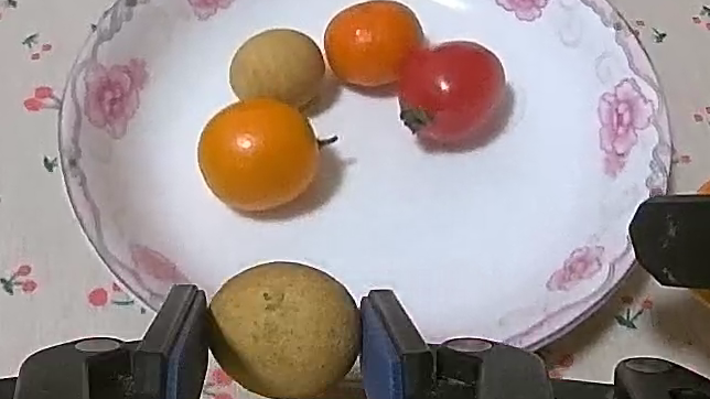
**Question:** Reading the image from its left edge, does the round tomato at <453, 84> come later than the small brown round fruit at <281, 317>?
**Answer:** yes

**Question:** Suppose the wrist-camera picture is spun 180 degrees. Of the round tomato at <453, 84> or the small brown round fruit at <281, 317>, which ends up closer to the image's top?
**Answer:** the small brown round fruit

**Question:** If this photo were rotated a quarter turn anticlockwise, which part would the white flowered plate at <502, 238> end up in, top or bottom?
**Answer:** top

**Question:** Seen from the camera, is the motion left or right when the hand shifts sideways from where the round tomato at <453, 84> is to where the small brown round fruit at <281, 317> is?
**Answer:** left

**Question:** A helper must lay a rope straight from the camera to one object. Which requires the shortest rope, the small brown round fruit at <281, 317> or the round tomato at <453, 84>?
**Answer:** the small brown round fruit

